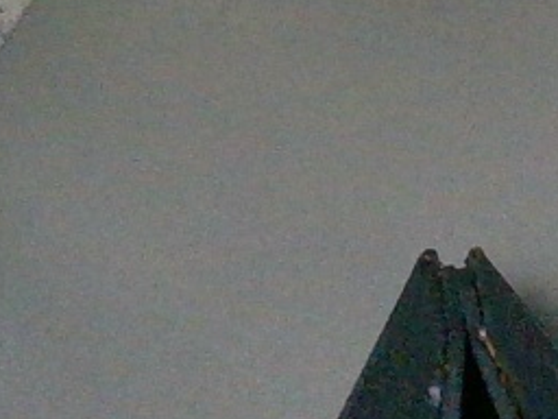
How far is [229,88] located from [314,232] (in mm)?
30

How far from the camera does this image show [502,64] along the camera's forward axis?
0.101 m

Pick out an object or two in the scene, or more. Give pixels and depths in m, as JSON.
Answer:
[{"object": "lid", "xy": [321, 66], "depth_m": 0.118}]

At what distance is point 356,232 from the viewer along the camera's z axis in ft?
0.363

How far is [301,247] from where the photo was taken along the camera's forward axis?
0.116m

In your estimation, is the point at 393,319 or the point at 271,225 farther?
the point at 271,225

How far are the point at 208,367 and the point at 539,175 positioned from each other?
0.182 feet

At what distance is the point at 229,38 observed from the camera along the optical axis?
0.456ft

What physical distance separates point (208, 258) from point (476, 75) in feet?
0.160

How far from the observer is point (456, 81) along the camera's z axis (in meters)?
0.104

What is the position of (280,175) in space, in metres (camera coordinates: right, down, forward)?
(0.000, -0.005, 0.120)

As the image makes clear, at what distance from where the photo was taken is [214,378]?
0.413ft

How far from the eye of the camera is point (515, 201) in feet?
0.326

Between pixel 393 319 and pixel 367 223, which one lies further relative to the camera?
pixel 367 223

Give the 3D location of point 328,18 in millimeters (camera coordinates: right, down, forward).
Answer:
(7, -26, 119)

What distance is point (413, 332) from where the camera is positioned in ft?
0.271

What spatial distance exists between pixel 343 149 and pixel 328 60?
13mm
